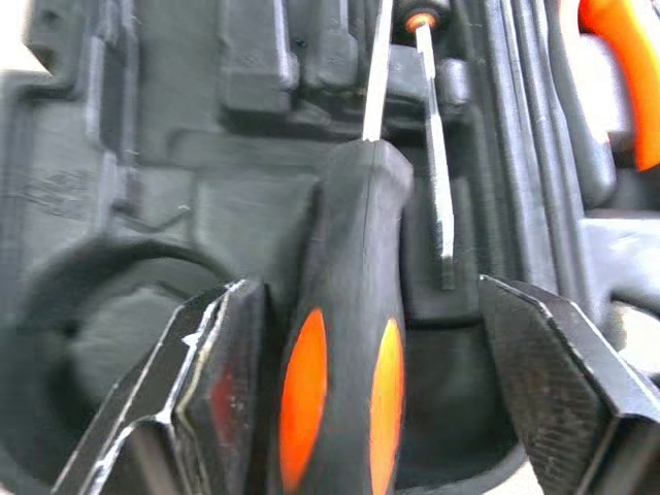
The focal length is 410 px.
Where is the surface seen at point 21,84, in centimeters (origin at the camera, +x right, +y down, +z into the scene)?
(-7.7, -4.2, 10.1)

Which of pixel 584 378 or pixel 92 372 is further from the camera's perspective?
pixel 92 372

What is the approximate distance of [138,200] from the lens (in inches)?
4.27

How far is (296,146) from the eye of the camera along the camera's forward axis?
122 mm

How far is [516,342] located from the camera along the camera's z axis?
81 mm

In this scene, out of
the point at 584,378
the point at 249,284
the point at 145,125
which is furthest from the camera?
the point at 145,125

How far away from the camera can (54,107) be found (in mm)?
104

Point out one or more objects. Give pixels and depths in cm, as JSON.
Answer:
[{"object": "orange-and-black screwdriver", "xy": [345, 341], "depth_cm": 7.1}]

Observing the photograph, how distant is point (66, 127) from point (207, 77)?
0.043m

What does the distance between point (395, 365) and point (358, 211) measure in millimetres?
31

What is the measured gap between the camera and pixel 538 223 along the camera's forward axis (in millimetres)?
111

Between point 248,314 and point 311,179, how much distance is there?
0.144 ft

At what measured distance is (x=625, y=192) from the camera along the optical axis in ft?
0.418

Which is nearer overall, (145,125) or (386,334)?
(386,334)

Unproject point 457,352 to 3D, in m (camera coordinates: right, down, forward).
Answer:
(0.035, 0.028, 0.109)

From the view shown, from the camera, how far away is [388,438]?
0.224ft

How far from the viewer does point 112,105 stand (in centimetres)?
11.2

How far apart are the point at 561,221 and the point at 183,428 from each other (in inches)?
4.22
